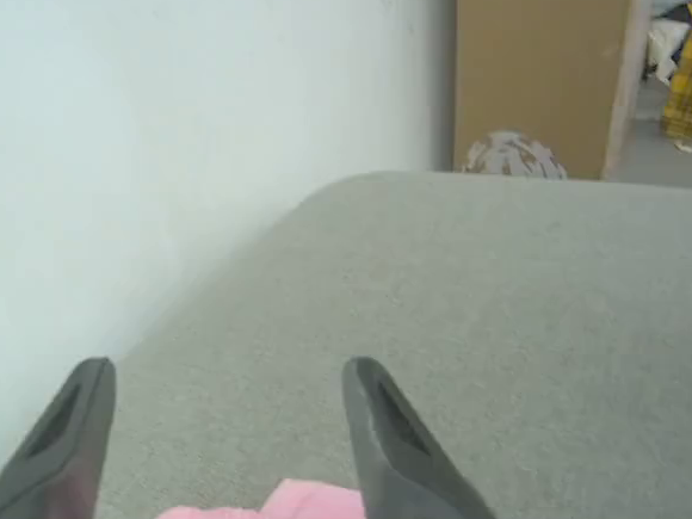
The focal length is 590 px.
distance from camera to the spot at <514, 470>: 0.302 metres
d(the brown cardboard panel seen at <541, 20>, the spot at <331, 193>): 0.658 metres
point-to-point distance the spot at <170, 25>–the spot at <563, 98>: 0.794 metres
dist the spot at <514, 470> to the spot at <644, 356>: 0.121 metres
